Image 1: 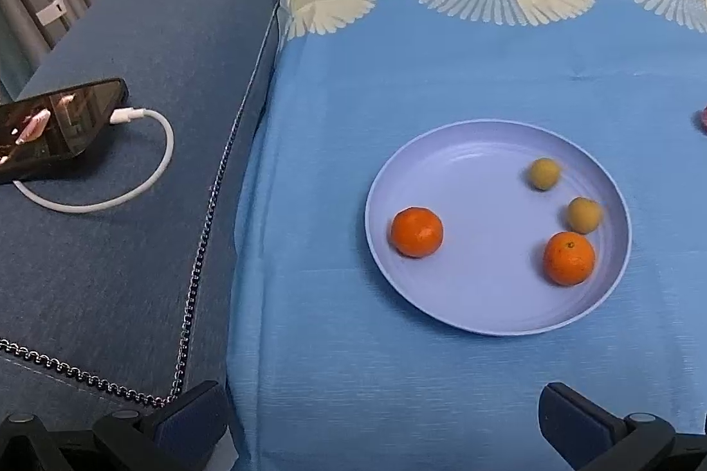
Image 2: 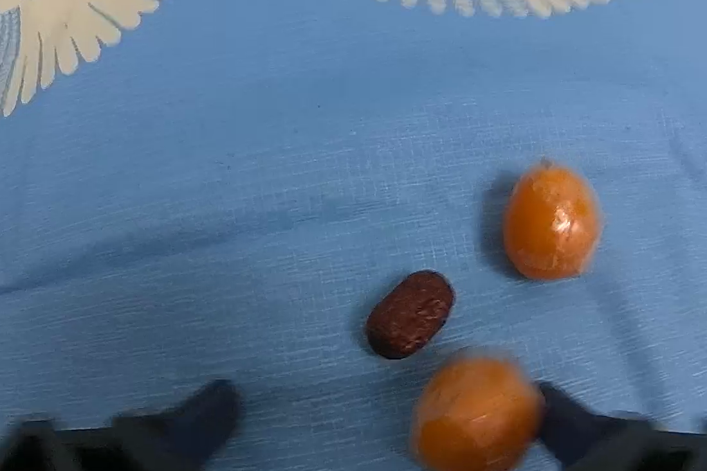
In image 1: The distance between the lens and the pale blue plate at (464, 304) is 33.0 cm.
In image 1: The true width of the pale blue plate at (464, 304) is 19.8 cm.
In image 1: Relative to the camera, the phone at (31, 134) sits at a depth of 23.6 cm.
